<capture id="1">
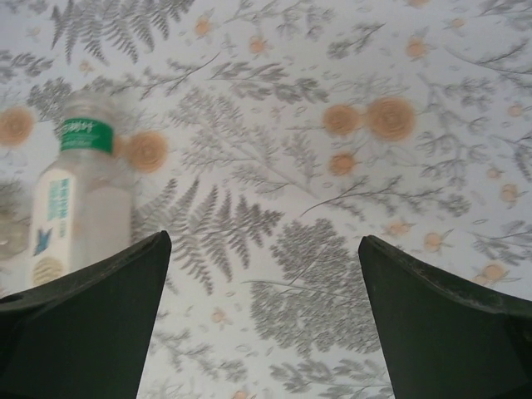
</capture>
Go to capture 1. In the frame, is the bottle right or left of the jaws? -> Left.
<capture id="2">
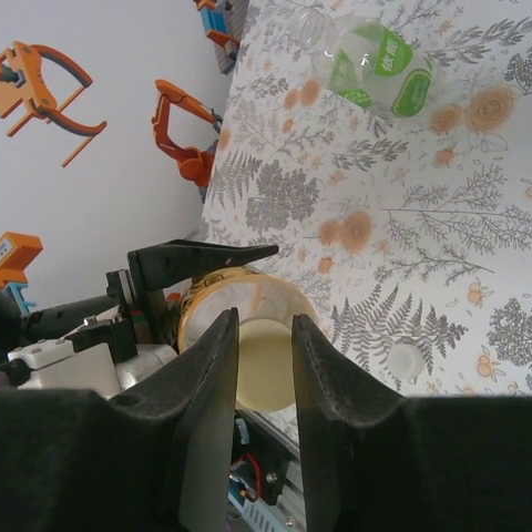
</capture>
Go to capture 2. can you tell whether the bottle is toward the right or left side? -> Right.
